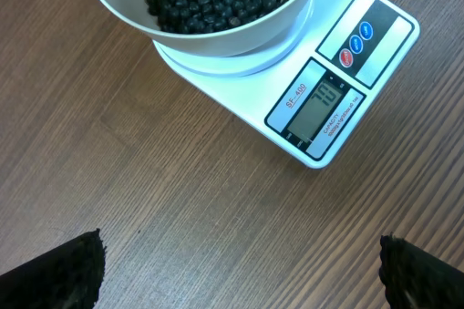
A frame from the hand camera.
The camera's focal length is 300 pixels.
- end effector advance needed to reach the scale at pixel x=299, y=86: 0.166m.
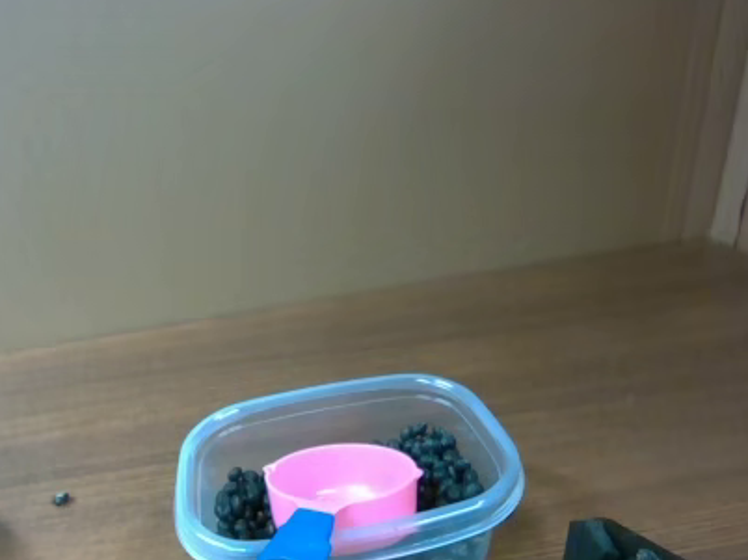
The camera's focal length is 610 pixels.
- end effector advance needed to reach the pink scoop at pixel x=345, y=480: 0.181m.
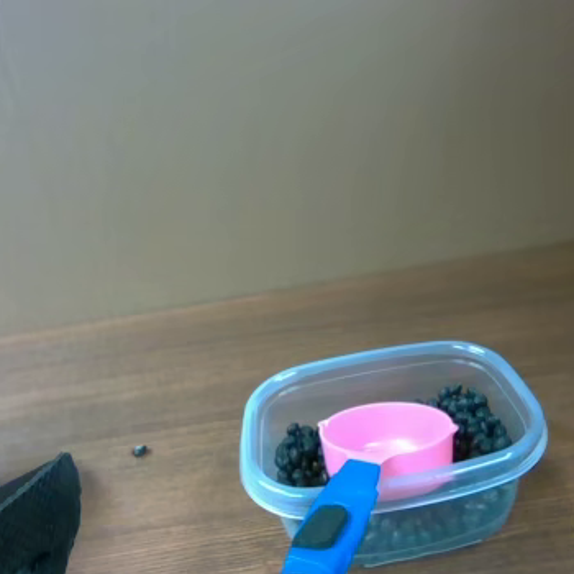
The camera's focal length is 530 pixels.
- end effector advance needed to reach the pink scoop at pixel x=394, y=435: 0.171m.
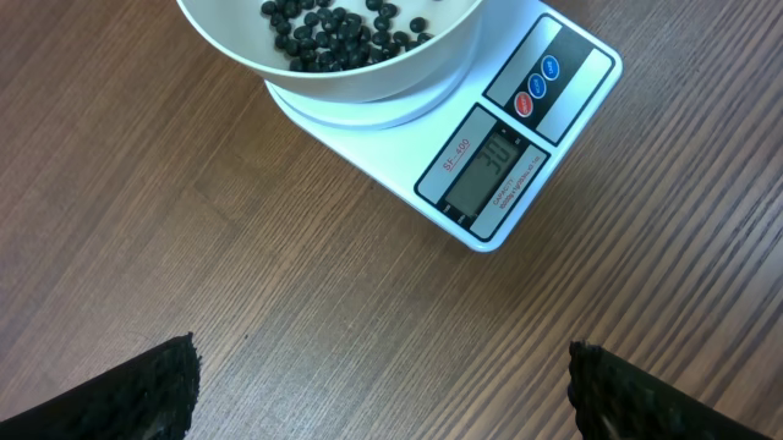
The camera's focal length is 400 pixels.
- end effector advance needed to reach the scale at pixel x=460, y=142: 0.166m.
